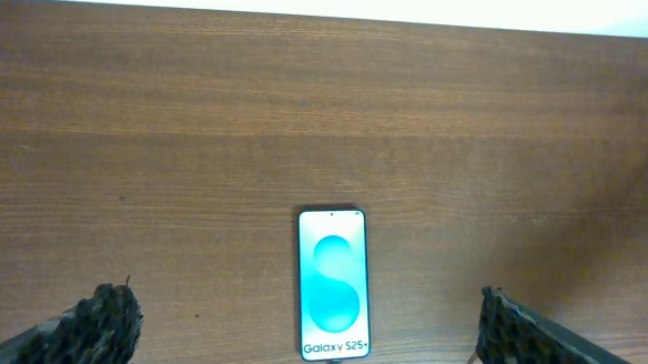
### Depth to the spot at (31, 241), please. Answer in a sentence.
The spot at (31, 241) appears at a camera distance of 35.2 cm.

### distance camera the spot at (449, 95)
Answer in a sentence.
In camera coordinates, the spot at (449, 95) has a depth of 45.5 cm.

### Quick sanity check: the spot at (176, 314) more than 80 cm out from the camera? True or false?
False.

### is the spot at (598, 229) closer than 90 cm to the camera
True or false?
True.

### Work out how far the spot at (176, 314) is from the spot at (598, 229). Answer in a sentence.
The spot at (176, 314) and the spot at (598, 229) are 52.0 cm apart.

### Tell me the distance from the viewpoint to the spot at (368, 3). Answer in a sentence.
From the lens, the spot at (368, 3) is about 42.6 cm away.

